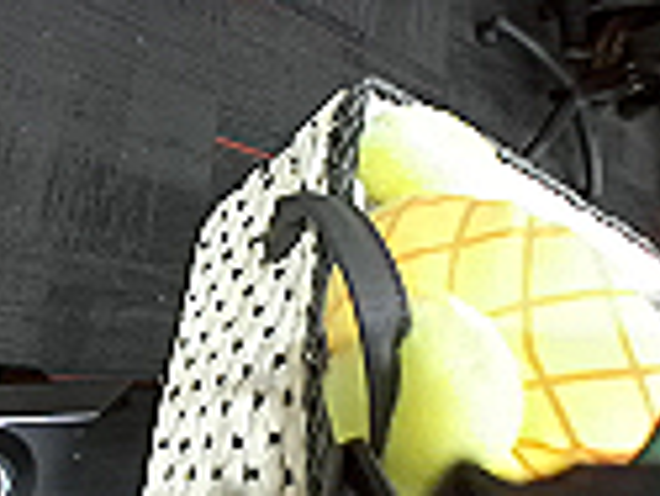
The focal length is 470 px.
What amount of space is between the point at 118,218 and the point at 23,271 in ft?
0.528

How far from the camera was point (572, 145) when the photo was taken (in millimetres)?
1759

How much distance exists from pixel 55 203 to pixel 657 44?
123.0 cm

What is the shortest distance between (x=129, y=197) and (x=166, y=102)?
189 millimetres

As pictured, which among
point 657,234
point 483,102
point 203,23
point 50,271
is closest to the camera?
point 50,271

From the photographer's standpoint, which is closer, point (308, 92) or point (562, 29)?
point (308, 92)

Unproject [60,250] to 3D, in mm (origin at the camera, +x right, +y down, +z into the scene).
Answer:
(-412, 4, 698)

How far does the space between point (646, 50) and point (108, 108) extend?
3.670 ft

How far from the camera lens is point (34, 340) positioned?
66.3cm

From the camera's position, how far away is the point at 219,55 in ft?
2.970

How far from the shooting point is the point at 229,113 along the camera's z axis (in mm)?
908

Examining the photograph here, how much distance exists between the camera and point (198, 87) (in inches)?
34.28

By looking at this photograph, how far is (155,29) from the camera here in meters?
0.830

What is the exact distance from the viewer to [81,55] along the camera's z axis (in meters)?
0.747

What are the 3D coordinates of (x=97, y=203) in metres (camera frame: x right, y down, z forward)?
(-0.372, -0.072, 0.738)

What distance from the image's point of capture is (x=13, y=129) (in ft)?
2.216

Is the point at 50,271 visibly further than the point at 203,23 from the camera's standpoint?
No

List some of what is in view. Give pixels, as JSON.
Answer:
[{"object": "plush toy", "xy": [498, 345]}, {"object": "basket", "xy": [245, 356]}]
